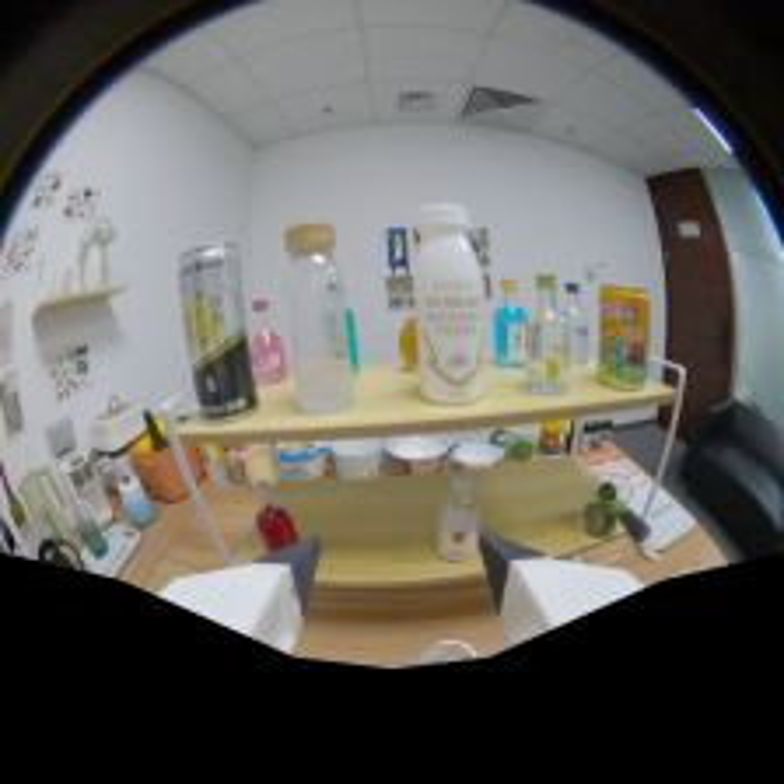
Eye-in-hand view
Operator: how wide is the tall white bottle at <446, 274>, more than 0.94 inches?
(1) Yes (2) No
Robot: 1
Operator: Estimate the camera's range to the tall white bottle at <446, 274>.
(1) 7.8 inches (2) 11.2 inches (3) 5.4 inches
Robot: 1
Operator: I'd like to know which is nearer the camera: the red bottle at <274, 523> or the yellow can at <624, 313>.
(1) the red bottle (2) the yellow can
Robot: 2
